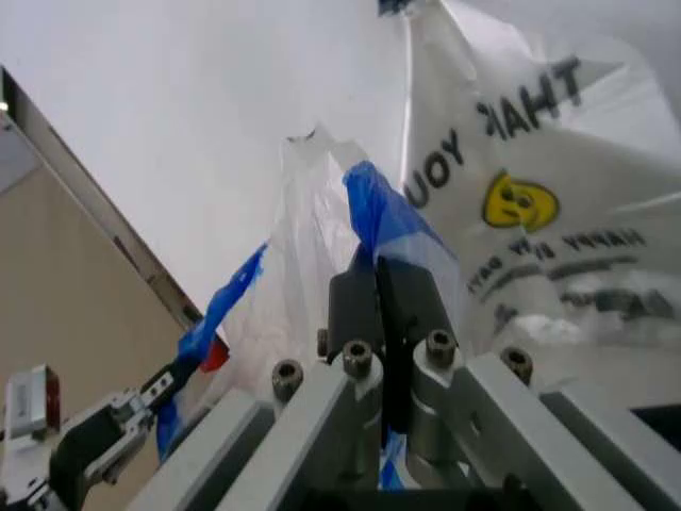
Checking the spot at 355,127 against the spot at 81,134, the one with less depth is the spot at 355,127.
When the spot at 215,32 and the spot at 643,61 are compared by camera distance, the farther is the spot at 215,32.
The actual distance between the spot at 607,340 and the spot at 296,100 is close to 46cm.
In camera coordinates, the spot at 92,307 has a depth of 192cm.
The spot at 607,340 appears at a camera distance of 41cm.
